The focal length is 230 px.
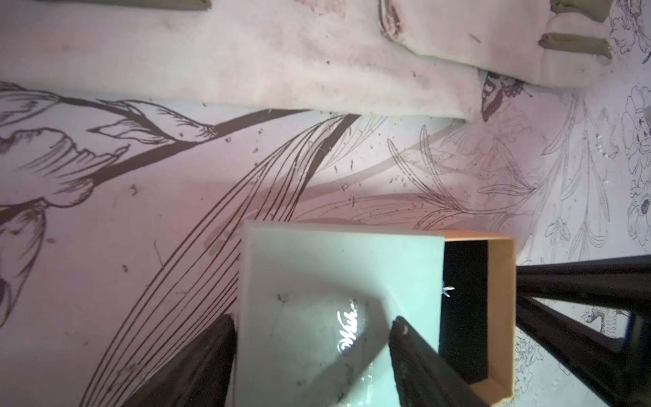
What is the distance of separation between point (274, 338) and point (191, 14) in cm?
12.6

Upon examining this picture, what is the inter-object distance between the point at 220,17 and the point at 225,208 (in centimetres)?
7.9

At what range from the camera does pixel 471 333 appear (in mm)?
141

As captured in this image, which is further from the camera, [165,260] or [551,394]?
[551,394]

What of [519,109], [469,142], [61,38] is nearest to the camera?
[61,38]

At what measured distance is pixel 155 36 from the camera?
0.298 feet

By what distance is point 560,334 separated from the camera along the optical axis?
12.9cm

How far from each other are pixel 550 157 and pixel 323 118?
218mm

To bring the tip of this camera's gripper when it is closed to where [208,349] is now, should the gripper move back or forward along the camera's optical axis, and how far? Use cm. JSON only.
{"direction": "back", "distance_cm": 2.0}

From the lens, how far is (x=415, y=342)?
0.251ft

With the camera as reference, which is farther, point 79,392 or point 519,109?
point 519,109

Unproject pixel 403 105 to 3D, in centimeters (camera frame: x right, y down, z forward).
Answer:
(5.2, -5.1, 13.2)

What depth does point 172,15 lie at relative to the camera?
0.303ft

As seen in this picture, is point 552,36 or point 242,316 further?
point 552,36

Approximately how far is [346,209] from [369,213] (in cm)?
1.6

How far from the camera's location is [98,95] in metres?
0.093

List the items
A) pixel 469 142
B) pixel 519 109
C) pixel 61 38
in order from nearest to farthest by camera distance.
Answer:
pixel 61 38 → pixel 469 142 → pixel 519 109

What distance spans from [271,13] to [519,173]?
0.214 meters

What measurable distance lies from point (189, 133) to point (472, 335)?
0.192m

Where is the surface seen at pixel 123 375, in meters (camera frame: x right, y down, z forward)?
(-0.080, 0.069, 0.095)

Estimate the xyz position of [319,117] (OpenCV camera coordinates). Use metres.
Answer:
(0.003, -0.043, 0.126)

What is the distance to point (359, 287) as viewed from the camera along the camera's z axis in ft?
0.309

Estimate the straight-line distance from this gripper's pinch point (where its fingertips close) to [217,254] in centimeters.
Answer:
5.4

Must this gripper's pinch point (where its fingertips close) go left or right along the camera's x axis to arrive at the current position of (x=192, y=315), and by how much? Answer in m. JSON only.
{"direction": "left", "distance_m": 0.056}

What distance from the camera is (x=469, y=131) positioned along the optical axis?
0.167 metres

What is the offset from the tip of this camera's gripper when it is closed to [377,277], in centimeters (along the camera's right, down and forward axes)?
(2.6, -2.0, 0.2)

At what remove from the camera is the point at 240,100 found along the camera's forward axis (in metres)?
0.107
